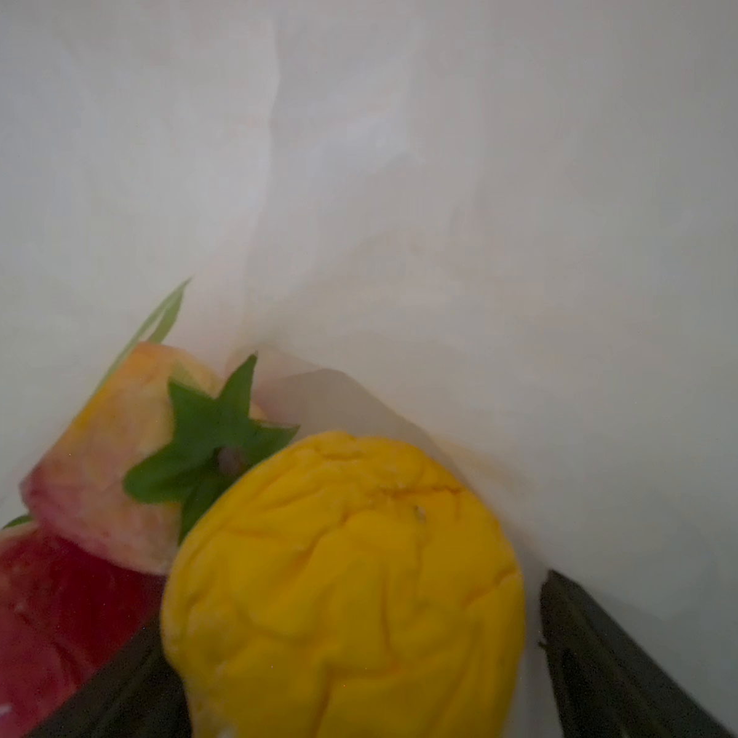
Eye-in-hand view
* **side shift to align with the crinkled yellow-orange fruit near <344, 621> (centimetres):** left 0.5
